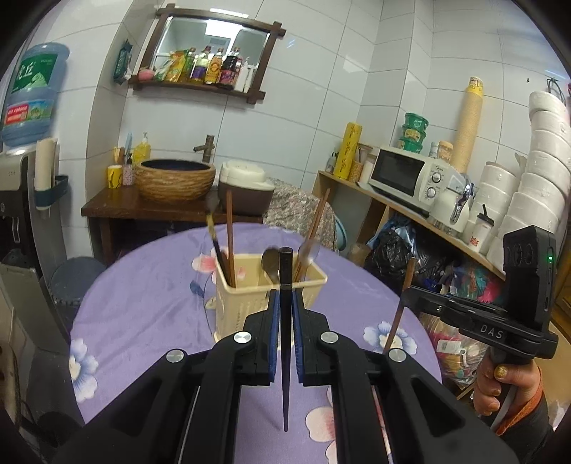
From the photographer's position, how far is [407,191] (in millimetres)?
915

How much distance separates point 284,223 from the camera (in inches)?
37.22

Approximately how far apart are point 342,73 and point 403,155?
2.492ft

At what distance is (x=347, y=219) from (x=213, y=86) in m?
1.154

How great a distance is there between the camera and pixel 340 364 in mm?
63

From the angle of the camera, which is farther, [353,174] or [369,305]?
[353,174]

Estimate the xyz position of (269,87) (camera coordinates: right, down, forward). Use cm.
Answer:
(-9.4, -87.8, 104.8)

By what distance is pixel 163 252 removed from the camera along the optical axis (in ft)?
1.597

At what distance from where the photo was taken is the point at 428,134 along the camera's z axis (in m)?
1.067

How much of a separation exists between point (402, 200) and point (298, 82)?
91.4 centimetres

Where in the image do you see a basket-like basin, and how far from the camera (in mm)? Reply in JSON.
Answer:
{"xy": [176, 178], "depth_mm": 726}

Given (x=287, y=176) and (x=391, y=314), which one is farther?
(x=287, y=176)

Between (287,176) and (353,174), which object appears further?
(287,176)

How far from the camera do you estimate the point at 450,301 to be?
139 millimetres

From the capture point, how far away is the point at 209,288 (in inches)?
16.92

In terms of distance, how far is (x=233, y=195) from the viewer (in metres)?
0.805

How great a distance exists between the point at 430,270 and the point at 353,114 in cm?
116.3

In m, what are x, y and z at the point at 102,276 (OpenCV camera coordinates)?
(-0.392, 0.078, 0.342)

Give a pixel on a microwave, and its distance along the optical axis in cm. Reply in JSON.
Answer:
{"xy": [407, 175], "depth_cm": 91.0}

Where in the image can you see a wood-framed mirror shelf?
[210, 50]

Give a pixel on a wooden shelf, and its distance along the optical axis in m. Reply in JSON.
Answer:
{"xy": [357, 185], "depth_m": 1.117}
